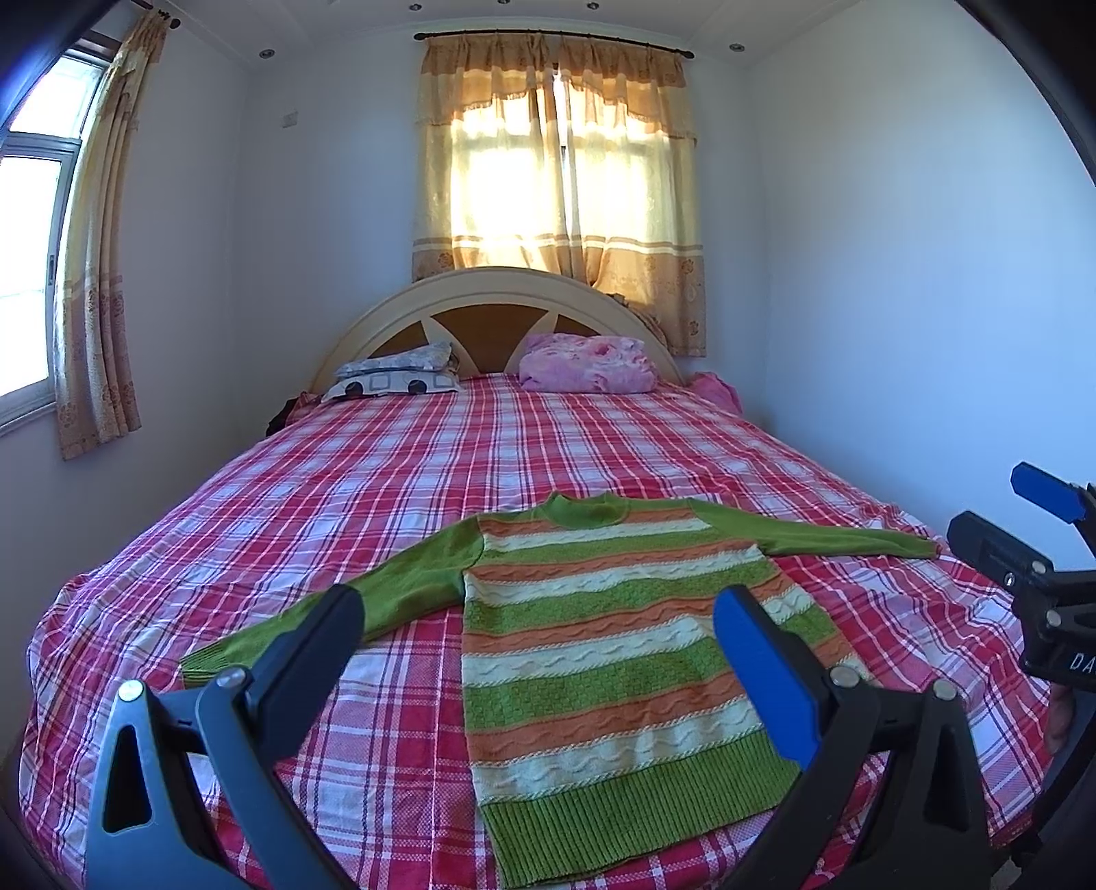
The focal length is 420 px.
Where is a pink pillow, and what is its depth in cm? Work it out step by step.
Pixel: (557, 363)
Edges: (520, 362), (653, 365)
Size in the image = sqrt((653 - 520)**2 + (365 - 362)**2) = 133 px
Real size ~ 55.9 cm
Depth = focal length * real size / size in the image = 420 * 55.9 / 133 = 176.5 cm
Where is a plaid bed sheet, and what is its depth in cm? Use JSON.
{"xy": [359, 480], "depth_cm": 81.2}
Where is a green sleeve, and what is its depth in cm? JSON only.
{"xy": [778, 539], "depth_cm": 56.1}
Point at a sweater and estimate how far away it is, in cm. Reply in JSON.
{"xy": [614, 734], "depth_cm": 28.9}
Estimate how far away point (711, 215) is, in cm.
184.0
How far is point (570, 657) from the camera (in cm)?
37.7
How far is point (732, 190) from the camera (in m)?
1.783
